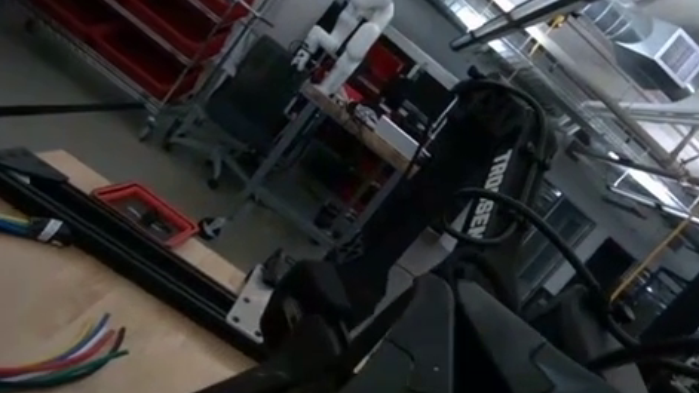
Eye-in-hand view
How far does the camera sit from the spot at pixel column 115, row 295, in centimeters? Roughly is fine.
50
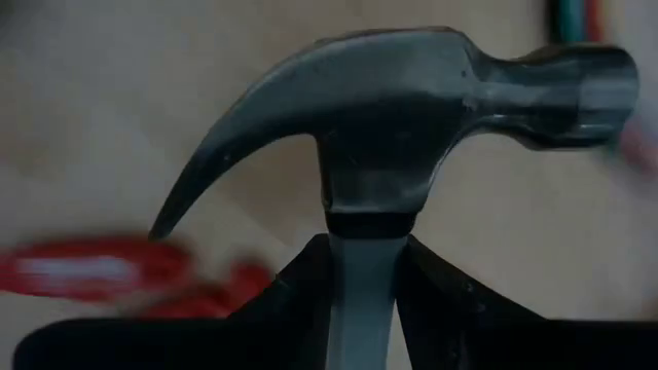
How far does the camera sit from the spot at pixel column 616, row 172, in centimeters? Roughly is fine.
16
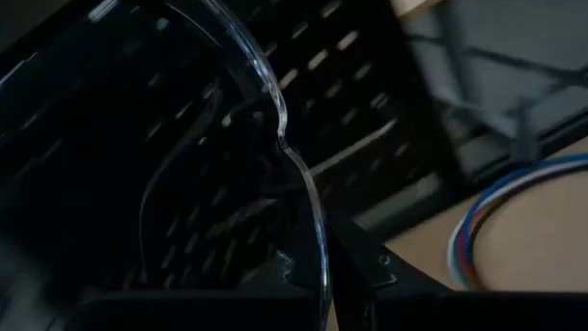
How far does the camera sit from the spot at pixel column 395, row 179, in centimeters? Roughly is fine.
35
